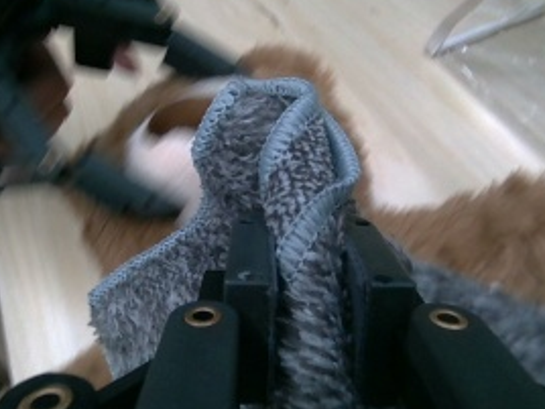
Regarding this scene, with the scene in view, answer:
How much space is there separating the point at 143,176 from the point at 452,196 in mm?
192

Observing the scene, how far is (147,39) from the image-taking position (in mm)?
183

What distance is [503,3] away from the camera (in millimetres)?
378

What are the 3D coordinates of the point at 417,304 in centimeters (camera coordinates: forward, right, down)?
(7.3, 2.4, 1.6)

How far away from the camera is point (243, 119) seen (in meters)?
0.122

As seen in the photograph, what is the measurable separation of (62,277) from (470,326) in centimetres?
24.5

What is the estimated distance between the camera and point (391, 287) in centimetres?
7.2

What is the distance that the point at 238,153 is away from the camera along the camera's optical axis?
4.59 inches

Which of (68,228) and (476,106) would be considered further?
(476,106)

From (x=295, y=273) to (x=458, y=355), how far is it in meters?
0.033

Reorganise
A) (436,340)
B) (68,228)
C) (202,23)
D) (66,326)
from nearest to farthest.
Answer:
1. (436,340)
2. (66,326)
3. (68,228)
4. (202,23)

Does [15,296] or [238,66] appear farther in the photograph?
[15,296]

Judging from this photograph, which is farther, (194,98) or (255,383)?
(194,98)

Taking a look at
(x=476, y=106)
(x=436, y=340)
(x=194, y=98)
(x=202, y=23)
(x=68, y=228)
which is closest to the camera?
(x=436, y=340)

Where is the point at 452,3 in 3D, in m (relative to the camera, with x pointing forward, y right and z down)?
(0.391, 0.156, -0.175)

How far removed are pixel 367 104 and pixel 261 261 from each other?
0.879 ft

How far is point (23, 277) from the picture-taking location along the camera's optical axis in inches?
10.08

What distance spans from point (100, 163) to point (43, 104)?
0.069 meters

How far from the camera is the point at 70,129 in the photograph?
0.327 m

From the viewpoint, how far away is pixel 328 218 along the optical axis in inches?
3.62

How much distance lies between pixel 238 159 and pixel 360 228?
0.127ft

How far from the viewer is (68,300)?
0.807 ft

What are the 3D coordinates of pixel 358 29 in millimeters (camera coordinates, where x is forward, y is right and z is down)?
(378, 73, -147)
